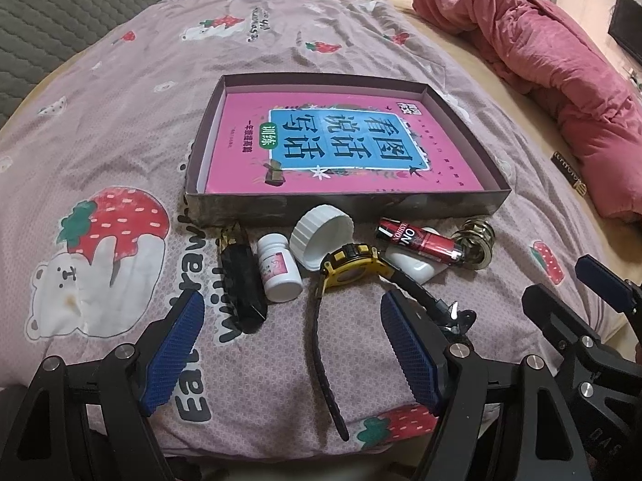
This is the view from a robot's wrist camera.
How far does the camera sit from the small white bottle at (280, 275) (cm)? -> 18.8 cm
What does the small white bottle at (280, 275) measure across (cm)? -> 2.6 cm
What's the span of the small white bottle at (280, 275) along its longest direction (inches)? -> 2.0 in
